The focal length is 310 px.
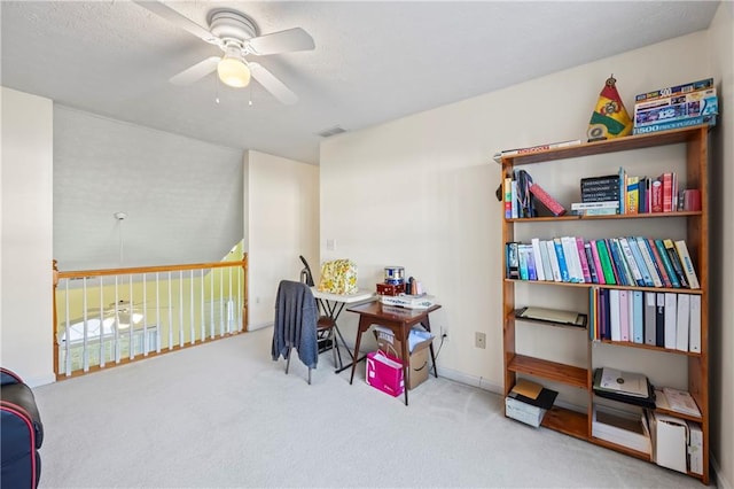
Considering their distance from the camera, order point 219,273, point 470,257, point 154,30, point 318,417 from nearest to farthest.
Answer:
point 154,30 < point 318,417 < point 470,257 < point 219,273

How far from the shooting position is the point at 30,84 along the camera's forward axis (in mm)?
2332

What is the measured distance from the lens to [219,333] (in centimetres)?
407

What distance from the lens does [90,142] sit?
2990 millimetres

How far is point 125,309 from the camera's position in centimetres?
410

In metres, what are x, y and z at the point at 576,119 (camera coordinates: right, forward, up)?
(1.43, 2.13, 0.85)

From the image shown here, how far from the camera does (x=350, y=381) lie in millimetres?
2625

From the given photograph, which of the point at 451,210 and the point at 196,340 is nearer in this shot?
the point at 451,210

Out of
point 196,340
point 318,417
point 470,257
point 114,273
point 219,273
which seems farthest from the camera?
point 219,273

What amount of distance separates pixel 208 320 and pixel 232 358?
6.69ft

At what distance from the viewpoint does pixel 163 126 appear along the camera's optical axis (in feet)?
10.5

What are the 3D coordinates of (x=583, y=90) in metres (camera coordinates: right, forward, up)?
(1.46, 2.10, 1.04)

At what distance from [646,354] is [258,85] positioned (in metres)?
3.18

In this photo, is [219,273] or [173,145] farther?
[219,273]

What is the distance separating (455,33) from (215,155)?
318 centimetres

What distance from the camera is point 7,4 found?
5.09ft

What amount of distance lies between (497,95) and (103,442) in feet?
11.6

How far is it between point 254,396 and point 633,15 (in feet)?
11.0

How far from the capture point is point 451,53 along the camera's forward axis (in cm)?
197

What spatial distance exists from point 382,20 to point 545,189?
1.54 meters

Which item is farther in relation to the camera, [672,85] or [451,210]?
[451,210]

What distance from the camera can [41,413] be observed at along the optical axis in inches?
84.3

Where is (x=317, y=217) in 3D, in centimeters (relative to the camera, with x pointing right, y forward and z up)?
(-83, 517, 45)
